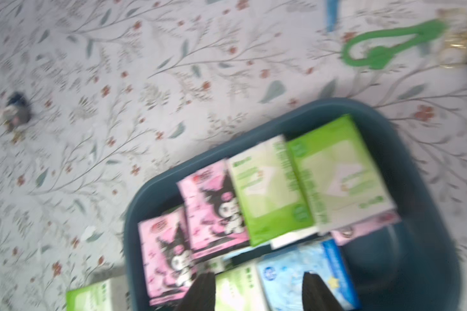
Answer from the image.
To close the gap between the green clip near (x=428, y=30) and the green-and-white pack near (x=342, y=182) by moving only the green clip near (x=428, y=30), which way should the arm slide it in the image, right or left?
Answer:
left
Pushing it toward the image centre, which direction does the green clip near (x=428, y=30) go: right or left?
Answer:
left
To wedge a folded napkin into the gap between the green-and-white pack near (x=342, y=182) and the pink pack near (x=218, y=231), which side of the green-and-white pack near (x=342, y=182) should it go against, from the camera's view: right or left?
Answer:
left
